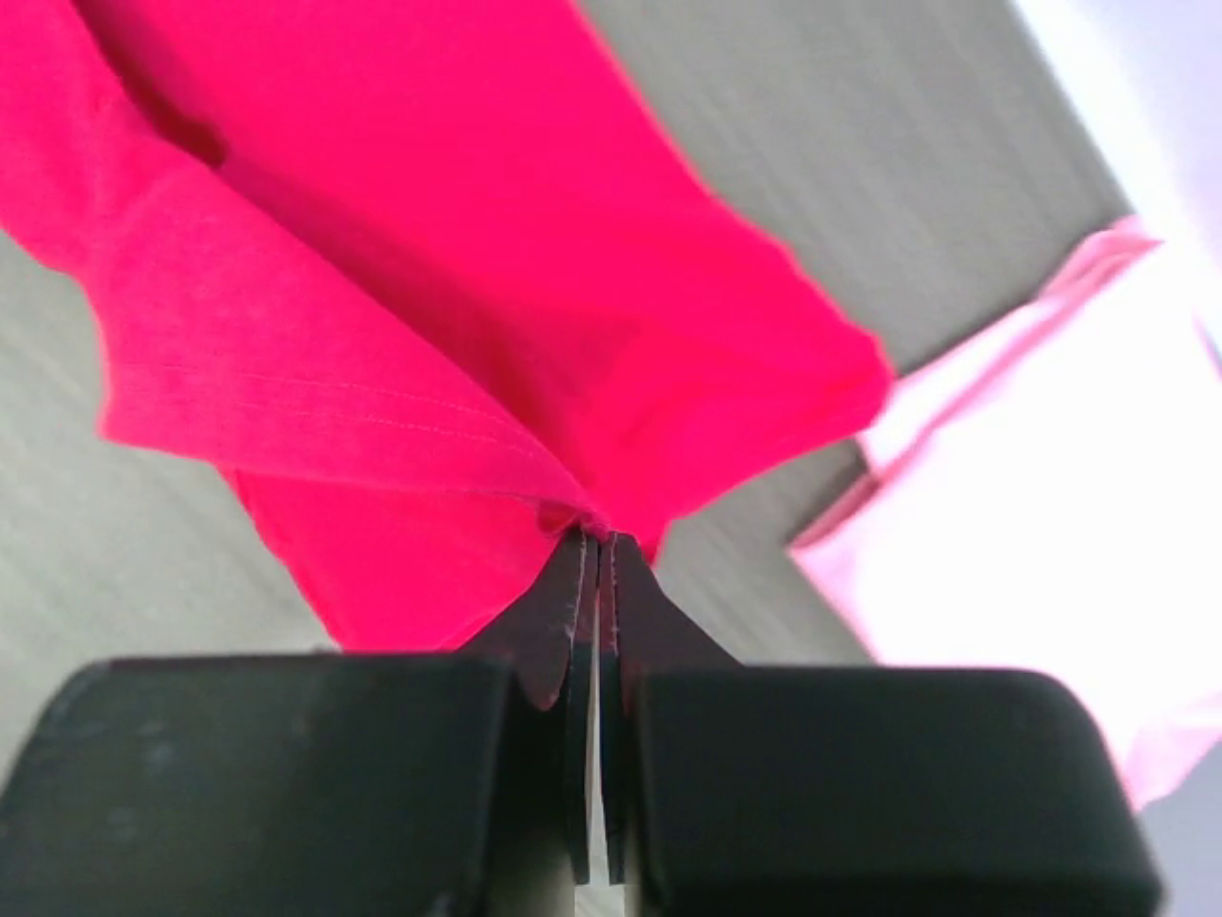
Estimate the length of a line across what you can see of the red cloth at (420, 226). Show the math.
Actual size ≈ 22.0 cm
Opposite edges: (172, 452), (606, 58)
Size in pixels = sqrt((606 - 172)^2 + (452 - 58)^2) = 586 px
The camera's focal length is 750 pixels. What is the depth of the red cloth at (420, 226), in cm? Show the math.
Depth = focal length * actual size / size in pixels = 750 * 22.0 / 586 = 28.2 cm
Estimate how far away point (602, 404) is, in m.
0.304
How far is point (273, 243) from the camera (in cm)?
25.0
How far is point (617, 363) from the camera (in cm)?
30.4
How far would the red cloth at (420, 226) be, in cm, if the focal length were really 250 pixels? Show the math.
Depth = focal length * actual size / size in pixels = 250 * 22.0 / 586 = 9.4 cm
